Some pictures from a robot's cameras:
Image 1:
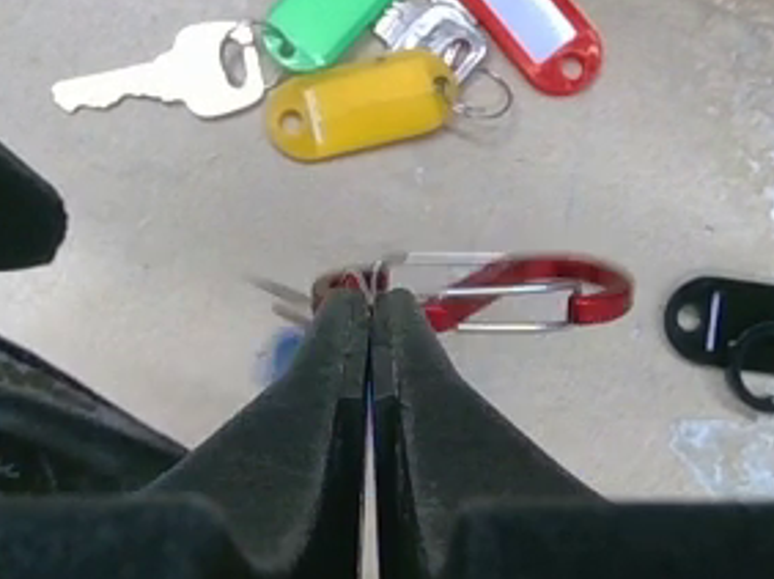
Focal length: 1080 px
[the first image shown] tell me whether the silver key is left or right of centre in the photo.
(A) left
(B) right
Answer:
(A) left
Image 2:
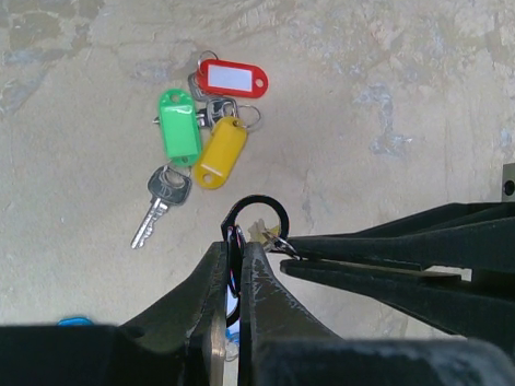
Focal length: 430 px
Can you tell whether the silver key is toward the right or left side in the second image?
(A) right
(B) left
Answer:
(B) left
